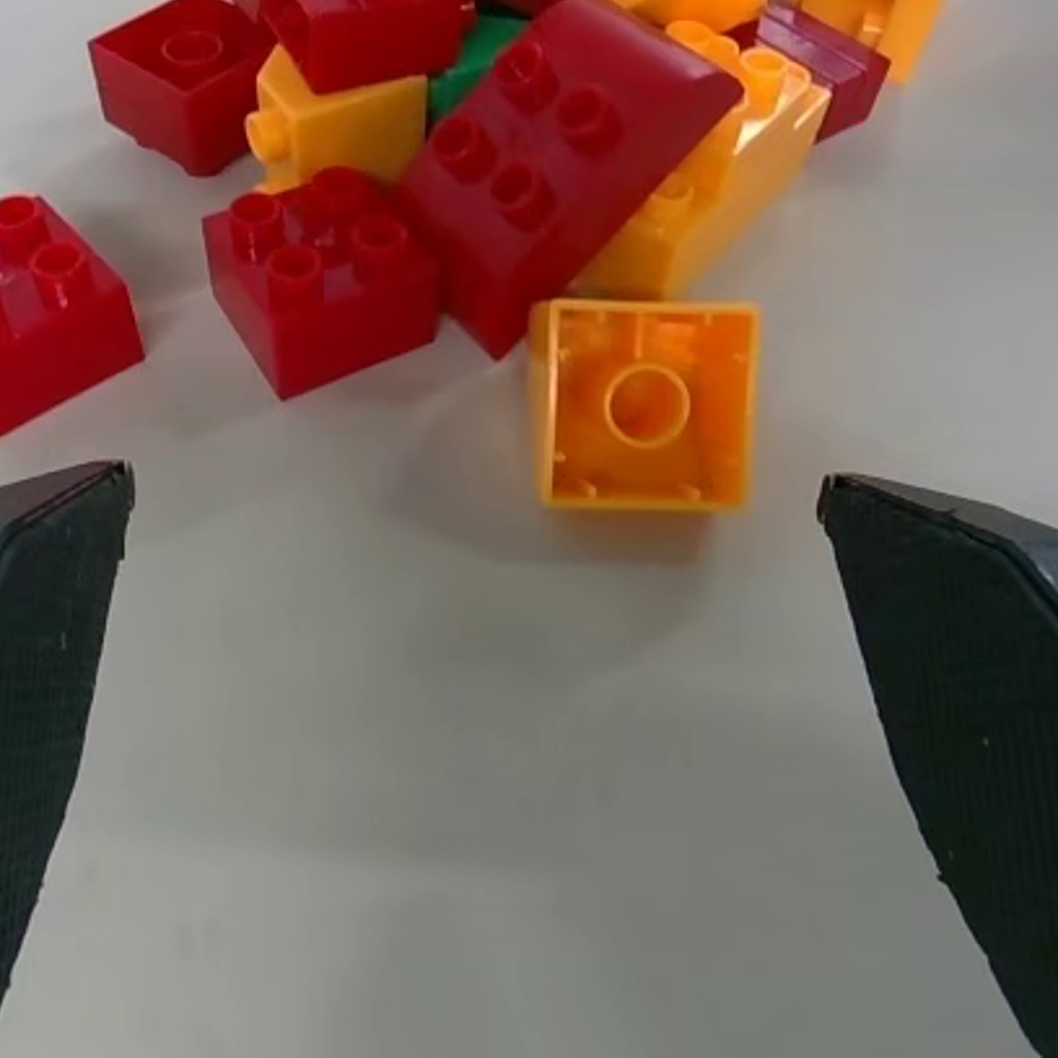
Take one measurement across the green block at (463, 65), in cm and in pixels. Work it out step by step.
Physical size ~ 2.2 cm
Edges: (428, 107), (504, 18)
Size in pixels = sqrt((504 - 428)**2 + (107 - 18)**2) = 117 px
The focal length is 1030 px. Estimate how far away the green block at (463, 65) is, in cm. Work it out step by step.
Distance from the camera = focal length * physical size / size in pixels = 1030 * 2.2 / 117 = 19.4 cm
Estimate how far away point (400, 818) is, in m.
0.13
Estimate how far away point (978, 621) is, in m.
0.08
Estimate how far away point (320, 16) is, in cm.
16.9
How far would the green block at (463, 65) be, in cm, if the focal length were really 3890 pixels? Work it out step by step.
Distance from the camera = focal length * physical size / size in pixels = 3890 * 2.2 / 117 = 73.1 cm
